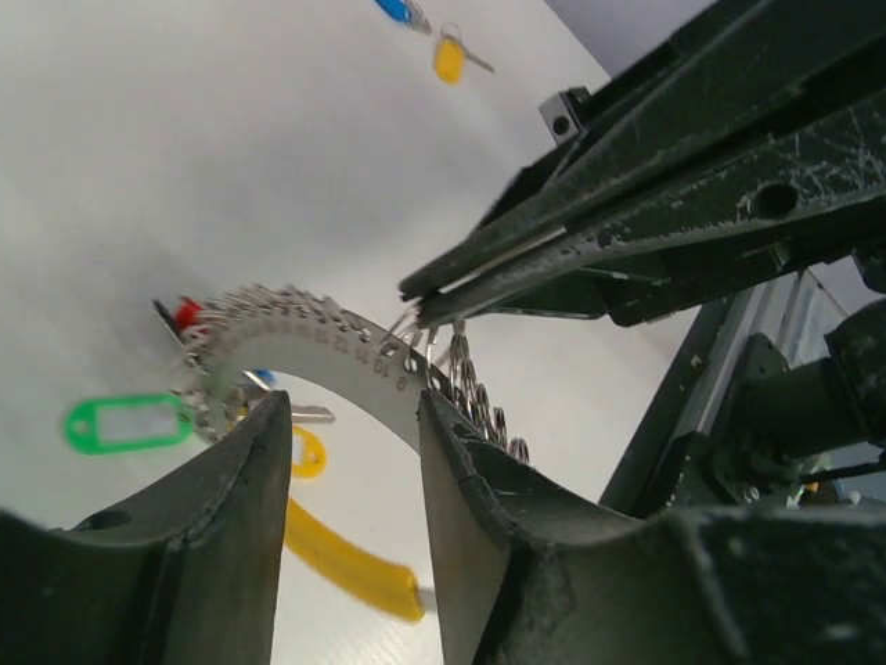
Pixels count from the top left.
Input: How far is the yellow-orange key at column 454, row 51 displaced sideways from the gripper fingers in inches? Tell me briefly.
Output: About 3.2 in to the right.
Input: What forward advance puts the fingertips level with the silver numbered arc plate at column 283, row 331 in inches? Answer in a sentence.
Output: That'd be 1.0 in.
Input: What distance along the pointing axis separates the jaws from the yellow-orange key at column 454, row 51 in inches? Tell me briefly.
Output: 16.4 in forward.
Input: Should the jaws be shifted right to match up with the silver numbered arc plate at column 283, row 331? (Y/N)
Output: N
